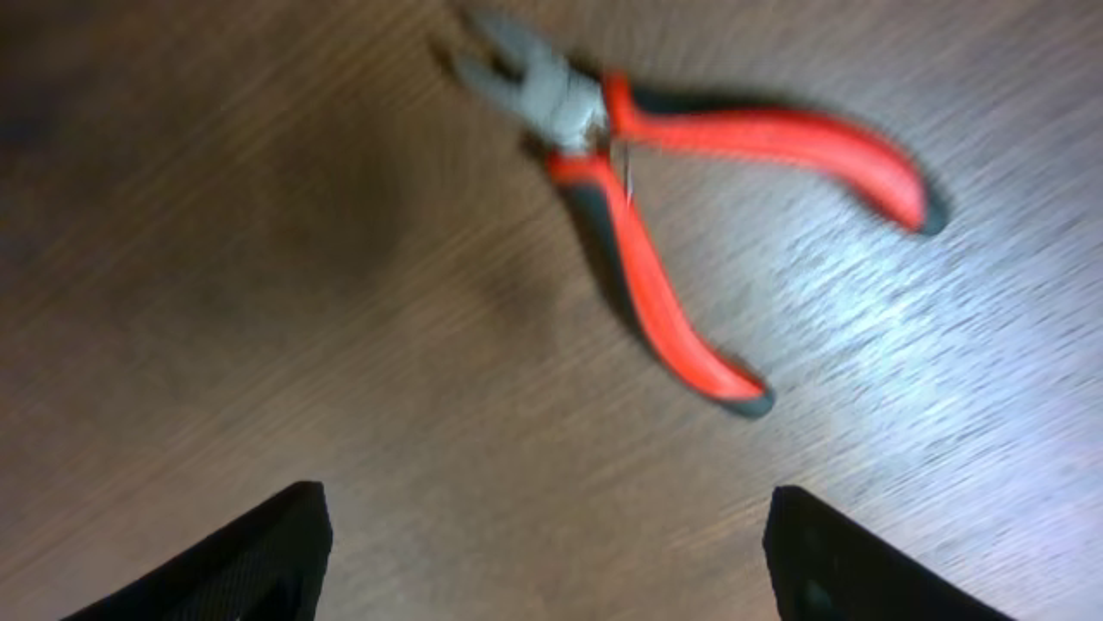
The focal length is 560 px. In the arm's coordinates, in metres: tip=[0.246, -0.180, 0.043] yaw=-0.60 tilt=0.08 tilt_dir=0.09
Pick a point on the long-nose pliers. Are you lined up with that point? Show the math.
Long-nose pliers: pixel (579, 111)
Going straight down, the gripper lands at: (535, 367)
Gap right in the image ~ 0.010 m
Gap up in the image ~ 0.062 m
Image right, in the arm's axes = (cos(yaw), sin(yaw)) = (cos(-0.60), sin(-0.60)) = (0.825, -0.565)
Image up, in the arm's axes = (-sin(yaw), cos(yaw)) = (0.565, 0.825)
Move = gap right * image right + gap up * image up = 0.010 * (0.825, -0.565) + 0.062 * (0.565, 0.825) = (0.043, 0.045) m
New position = tip + move = (0.246, -0.180) + (0.043, 0.045) = (0.289, -0.135) m
Distance to move = sqrt(0.043**2 + 0.045**2) = 0.062 m
Lined up (within 0.02 m)? 0.062 >= 0.02, so no
